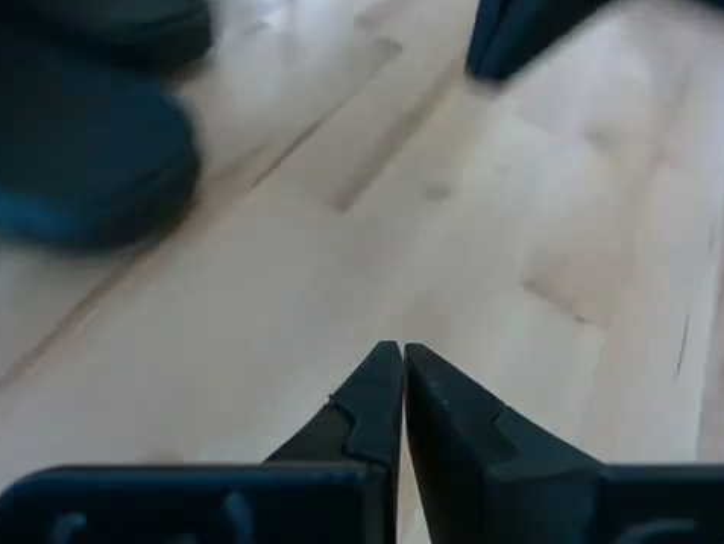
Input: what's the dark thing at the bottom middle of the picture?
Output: the gripper's fingers
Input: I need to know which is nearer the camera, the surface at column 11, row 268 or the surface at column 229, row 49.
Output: the surface at column 11, row 268
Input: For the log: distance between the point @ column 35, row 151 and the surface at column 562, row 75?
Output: 323mm
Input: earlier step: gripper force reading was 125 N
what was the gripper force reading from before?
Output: the gripper force reading was 125 N.
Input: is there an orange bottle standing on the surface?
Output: no, there isn't one
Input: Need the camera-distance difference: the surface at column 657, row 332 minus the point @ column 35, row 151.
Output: 40mm
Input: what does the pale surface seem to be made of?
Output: it looks like it's made of light wood.
